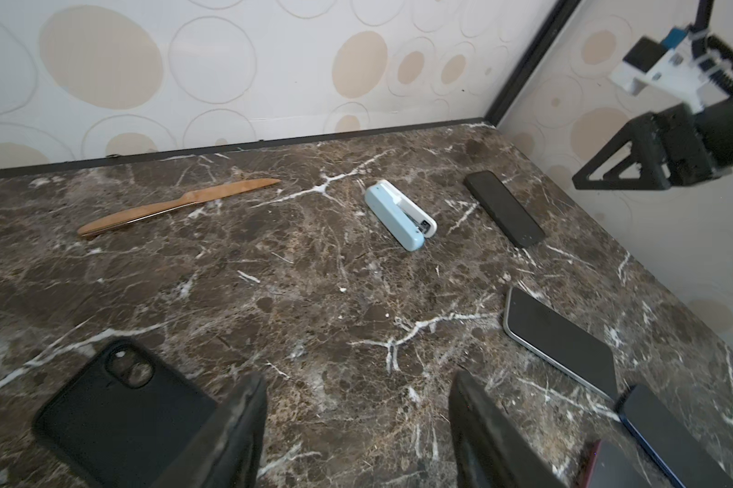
**If the wrist camera were aimed at the wooden knife at [178, 203], which way should it pan to aim at the pale blue stapler at [399, 215], right or left?**
Right.

**Along the camera's left-right direction, which way would the pale blue stapler at [399, 215] have to move to get closer to the wooden knife at [178, 203]: left or right?**
Left.

**If the black phone case at [122, 409] gets towed away from the middle of the image, which side goes last, left or right?**
Right.

**If the robot kept only the left half of the image, would the part of the black phone case at [122, 409] still be visible?**
Yes.

